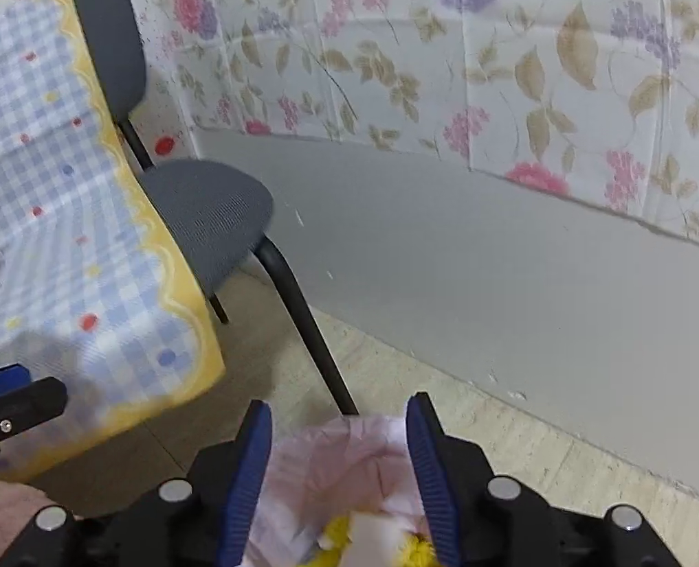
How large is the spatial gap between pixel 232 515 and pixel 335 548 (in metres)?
0.407

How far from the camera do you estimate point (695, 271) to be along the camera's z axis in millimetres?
340

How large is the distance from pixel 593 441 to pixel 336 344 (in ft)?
1.745

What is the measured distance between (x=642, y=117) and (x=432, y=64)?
238mm

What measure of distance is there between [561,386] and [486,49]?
18.70 inches

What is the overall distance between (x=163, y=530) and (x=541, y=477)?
0.665 metres

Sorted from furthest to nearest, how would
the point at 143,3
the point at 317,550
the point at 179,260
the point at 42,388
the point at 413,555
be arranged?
the point at 143,3
the point at 317,550
the point at 413,555
the point at 179,260
the point at 42,388

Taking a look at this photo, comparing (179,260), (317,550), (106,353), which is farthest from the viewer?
(317,550)

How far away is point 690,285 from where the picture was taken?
1.154ft

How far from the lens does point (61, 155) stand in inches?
19.17

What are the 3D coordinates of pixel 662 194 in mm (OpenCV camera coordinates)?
(313, -94, 332)

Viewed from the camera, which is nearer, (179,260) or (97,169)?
(179,260)

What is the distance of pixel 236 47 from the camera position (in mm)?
625

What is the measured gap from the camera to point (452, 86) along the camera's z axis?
1.432ft

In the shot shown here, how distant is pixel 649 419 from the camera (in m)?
0.473

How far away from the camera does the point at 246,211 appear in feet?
1.168

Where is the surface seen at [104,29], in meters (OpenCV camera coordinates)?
(-0.347, -0.376, 0.456)

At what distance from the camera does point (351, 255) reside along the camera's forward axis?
2.461 feet

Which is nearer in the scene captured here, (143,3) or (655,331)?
(655,331)

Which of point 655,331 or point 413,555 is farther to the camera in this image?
point 655,331

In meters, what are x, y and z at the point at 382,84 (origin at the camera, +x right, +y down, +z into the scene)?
(0.043, -0.254, 0.498)

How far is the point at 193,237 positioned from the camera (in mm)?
329

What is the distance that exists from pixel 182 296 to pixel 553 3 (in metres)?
0.421
